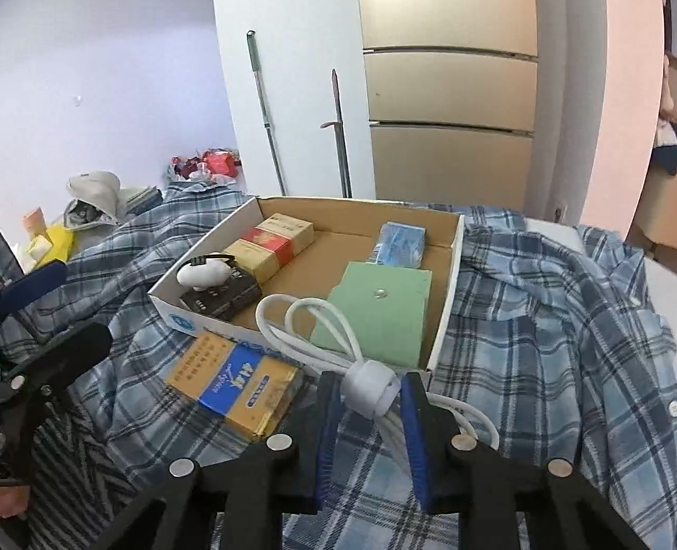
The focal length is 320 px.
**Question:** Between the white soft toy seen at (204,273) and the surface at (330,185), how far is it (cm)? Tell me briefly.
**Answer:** It comes to 156.0 cm.

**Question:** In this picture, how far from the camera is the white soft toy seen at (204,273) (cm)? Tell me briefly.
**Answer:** Roughly 24.9 cm.

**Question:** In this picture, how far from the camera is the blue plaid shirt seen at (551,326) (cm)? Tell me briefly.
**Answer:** The camera is 21.4 cm from the blue plaid shirt seen at (551,326).

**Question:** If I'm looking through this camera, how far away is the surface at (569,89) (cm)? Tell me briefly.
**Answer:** I'd estimate 93.0 cm.

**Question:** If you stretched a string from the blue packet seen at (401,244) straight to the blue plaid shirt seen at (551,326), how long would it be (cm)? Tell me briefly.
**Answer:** They're about 14.9 cm apart.

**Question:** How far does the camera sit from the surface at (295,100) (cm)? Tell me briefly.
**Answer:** Looks like 147.3 cm.

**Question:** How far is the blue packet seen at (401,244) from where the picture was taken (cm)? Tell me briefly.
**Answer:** Around 28.6 cm.

